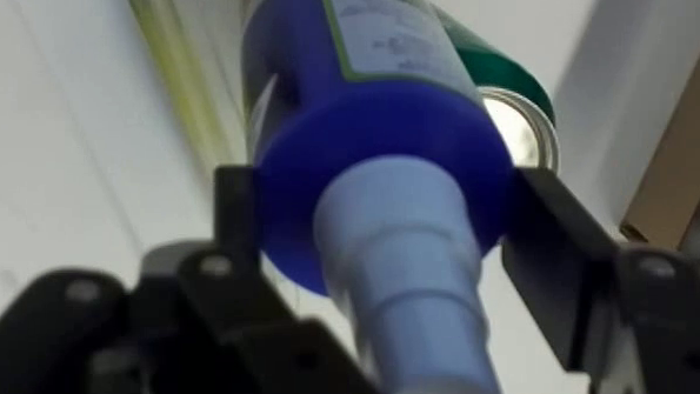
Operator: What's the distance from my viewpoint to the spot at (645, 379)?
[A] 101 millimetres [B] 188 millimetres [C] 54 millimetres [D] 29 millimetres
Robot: [A] 101 millimetres
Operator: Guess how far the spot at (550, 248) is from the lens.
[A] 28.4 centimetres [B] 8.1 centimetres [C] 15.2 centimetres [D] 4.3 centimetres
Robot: [C] 15.2 centimetres
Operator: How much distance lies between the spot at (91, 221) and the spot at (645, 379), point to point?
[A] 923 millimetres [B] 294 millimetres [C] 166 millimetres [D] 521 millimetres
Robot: [C] 166 millimetres
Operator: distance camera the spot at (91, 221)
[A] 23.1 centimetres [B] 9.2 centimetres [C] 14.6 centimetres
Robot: [A] 23.1 centimetres
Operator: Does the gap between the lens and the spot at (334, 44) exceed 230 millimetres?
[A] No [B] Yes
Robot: [A] No
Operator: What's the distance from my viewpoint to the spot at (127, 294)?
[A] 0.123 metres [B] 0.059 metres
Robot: [A] 0.123 metres
